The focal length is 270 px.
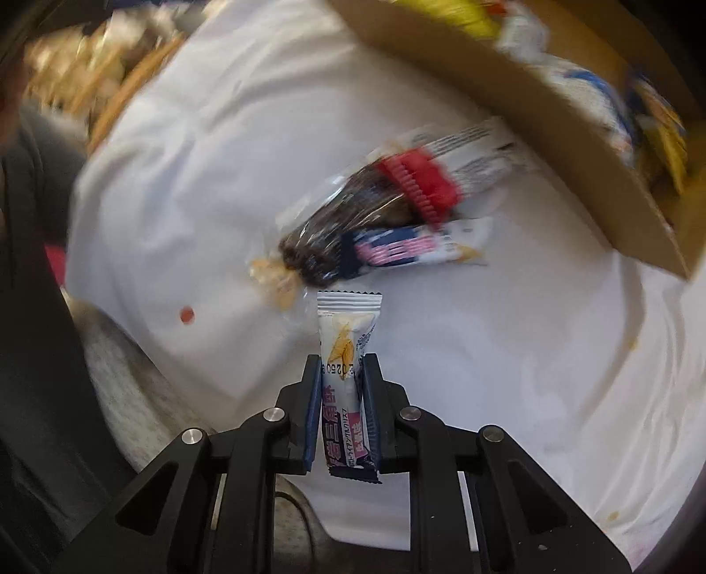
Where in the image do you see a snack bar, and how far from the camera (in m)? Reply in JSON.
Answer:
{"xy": [347, 353], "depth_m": 0.110}

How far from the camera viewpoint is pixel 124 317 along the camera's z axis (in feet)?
0.516

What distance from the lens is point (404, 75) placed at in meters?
0.150

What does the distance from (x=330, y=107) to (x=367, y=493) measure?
0.857 feet

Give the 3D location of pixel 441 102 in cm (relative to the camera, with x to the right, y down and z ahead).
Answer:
(6.9, -13.3, 14.5)

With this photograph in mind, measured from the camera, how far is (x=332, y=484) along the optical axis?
14.4 centimetres

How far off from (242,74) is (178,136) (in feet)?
0.261

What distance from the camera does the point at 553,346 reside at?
12.8 cm

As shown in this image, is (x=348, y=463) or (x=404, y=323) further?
(x=404, y=323)

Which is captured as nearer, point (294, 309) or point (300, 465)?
point (300, 465)

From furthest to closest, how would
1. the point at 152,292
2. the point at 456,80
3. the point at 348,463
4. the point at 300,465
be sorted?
1. the point at 152,292
2. the point at 456,80
3. the point at 348,463
4. the point at 300,465

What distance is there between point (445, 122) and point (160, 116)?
26.6 cm

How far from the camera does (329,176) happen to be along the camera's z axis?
0.156 m

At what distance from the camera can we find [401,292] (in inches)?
5.74

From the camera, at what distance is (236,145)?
6.71 inches

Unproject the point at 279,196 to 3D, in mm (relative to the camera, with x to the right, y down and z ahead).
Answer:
(-40, -62, 161)

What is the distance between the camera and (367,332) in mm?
114

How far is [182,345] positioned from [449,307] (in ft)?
0.539
